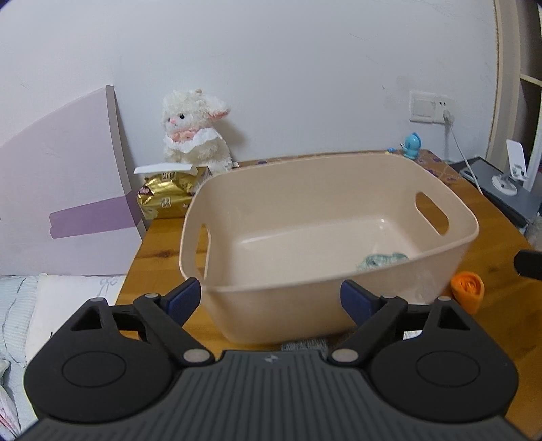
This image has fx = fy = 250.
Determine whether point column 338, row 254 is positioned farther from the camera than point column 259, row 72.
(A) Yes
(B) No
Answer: B
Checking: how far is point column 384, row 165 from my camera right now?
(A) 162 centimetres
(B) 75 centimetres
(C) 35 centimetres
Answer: C
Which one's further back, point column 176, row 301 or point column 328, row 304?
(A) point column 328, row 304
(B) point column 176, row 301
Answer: A
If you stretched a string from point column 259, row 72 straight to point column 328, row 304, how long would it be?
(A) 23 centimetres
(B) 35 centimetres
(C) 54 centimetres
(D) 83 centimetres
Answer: C
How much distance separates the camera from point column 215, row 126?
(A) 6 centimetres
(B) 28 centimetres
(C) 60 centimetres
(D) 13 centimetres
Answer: C
